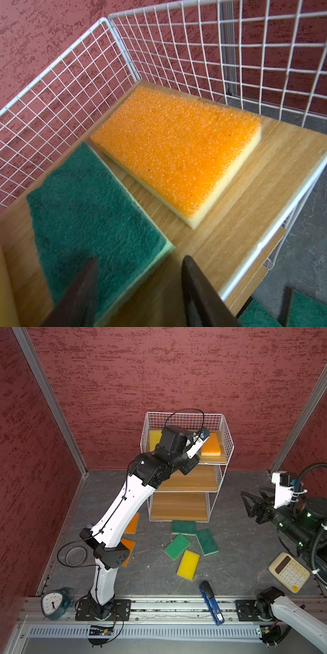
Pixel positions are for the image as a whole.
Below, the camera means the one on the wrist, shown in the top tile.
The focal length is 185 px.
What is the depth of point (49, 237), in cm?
12.2
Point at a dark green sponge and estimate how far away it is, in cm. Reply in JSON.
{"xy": [89, 209], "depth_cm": 12.1}
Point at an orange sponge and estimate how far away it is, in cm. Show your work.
Pixel: (175, 146)
Opposite edges: (141, 183), (211, 103)
Apparent size = sqrt((211 - 141)**2 + (183 - 103)**2) = 106 px
True size ~ 7.0 cm
Depth = focal length * true size / apparent size = 185 * 7.0 / 106 = 12.2 cm
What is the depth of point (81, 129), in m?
0.425
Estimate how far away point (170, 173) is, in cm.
11.2
